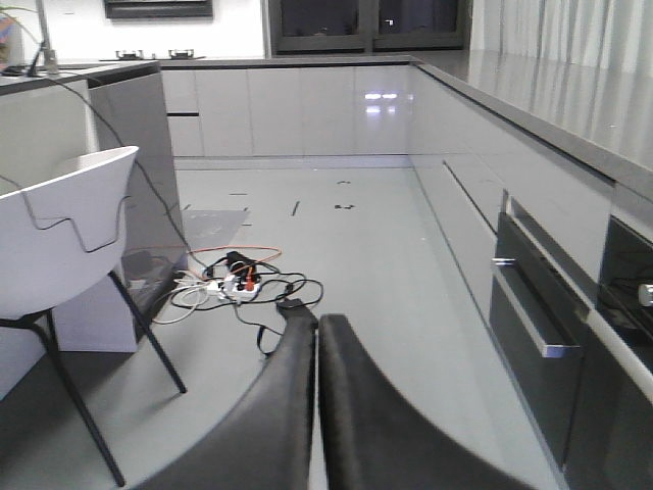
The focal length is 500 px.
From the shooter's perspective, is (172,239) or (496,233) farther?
(172,239)

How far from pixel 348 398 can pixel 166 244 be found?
209.8cm

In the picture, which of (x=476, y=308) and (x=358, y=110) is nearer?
(x=476, y=308)

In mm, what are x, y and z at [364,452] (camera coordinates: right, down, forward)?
(6, 30, 65)

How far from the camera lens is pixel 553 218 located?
1.068 metres

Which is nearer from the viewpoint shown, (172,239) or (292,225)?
(172,239)

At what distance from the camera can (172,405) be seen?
147.9cm

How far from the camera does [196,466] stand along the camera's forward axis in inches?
2.49

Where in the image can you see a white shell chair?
(60, 225)

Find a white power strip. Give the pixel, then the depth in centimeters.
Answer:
[237, 293], 205.7 centimeters

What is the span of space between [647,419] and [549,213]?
0.463 meters

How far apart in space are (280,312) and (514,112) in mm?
1112

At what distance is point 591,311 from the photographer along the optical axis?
0.882 metres

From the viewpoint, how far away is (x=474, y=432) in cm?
134.2

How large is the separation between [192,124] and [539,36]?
2474mm

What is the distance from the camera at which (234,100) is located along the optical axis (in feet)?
12.491

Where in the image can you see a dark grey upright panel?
(142, 155)

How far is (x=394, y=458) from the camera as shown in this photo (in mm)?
64

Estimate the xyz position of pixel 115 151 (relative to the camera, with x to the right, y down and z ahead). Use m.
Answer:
(-0.537, -0.194, 1.371)

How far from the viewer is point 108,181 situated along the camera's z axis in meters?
1.131
